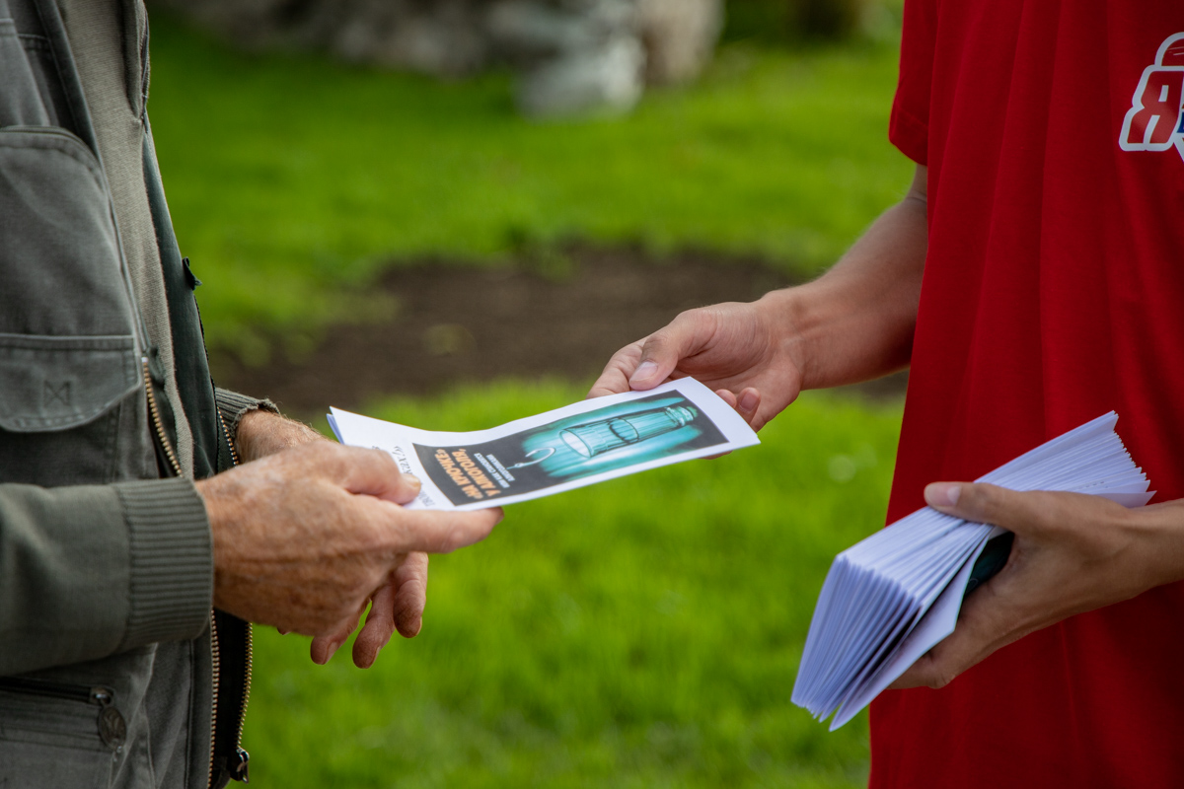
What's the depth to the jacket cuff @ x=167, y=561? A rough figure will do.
31 in

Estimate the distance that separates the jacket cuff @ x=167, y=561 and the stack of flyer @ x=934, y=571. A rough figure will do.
15 in

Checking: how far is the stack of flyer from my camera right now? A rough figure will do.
31 in

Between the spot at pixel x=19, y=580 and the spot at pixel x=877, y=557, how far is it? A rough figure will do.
16 in

